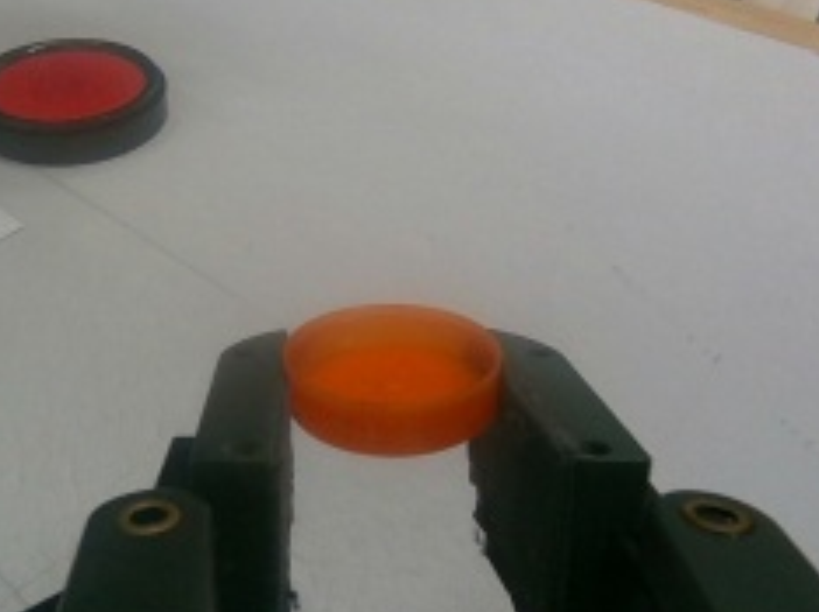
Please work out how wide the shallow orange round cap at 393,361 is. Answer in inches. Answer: 0.9 inches
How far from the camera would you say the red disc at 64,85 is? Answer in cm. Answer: 26.7 centimetres
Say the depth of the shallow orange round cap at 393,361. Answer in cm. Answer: 9.1 centimetres
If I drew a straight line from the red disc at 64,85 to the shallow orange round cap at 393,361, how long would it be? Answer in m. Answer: 0.223 metres
